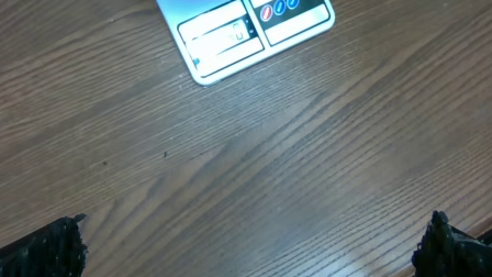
1. Which side of the fingers is the white scale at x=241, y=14 on, and how far over? Give it in cm.
1.6 cm to the left.
2. vertical offset, wrist-cam image, gripper line to the white scale
Give it in cm.
0.7 cm up.
3. After a 20 cm push forward along its pointing axis, is the end effector still shy of the white scale?
Yep.
